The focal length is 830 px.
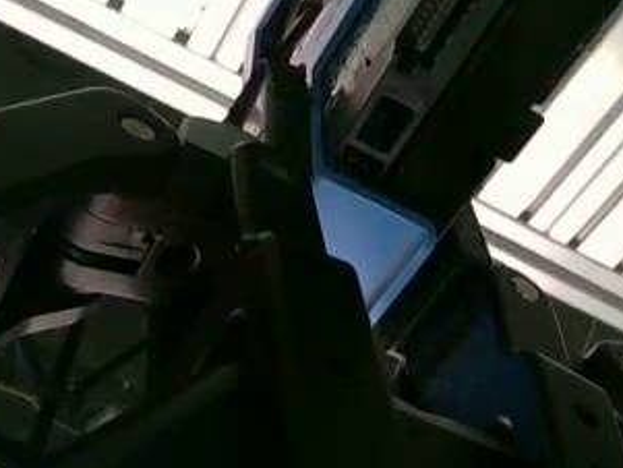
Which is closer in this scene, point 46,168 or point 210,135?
point 46,168

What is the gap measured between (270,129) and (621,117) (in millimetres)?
405

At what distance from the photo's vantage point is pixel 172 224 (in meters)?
0.107

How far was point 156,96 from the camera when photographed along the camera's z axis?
46.4 cm

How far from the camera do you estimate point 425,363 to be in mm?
129

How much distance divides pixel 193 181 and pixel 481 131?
4.0 centimetres

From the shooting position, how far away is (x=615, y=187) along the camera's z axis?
50.7 centimetres

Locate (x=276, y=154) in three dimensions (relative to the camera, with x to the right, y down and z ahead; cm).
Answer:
(-0.5, -1.1, 11.8)

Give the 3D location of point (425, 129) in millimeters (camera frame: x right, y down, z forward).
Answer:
(16, -14, 113)

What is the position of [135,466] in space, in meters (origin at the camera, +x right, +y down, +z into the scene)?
(-0.015, 0.020, 0.070)

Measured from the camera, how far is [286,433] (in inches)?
2.78

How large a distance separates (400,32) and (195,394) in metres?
0.058

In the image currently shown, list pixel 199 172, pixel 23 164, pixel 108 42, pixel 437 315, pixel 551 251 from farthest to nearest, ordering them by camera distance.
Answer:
pixel 551 251 > pixel 108 42 > pixel 437 315 > pixel 199 172 > pixel 23 164

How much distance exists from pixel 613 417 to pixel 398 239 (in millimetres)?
38

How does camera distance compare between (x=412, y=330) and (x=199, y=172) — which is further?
(x=412, y=330)

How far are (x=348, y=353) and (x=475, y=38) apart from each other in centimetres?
4.7

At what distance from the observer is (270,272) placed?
8.9 cm

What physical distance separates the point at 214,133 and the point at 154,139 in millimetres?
14

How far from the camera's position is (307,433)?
71 millimetres

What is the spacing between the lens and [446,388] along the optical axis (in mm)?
120

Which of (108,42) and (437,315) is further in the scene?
(108,42)

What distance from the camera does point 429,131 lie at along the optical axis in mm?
113

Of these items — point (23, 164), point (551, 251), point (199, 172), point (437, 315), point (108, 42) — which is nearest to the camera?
point (23, 164)
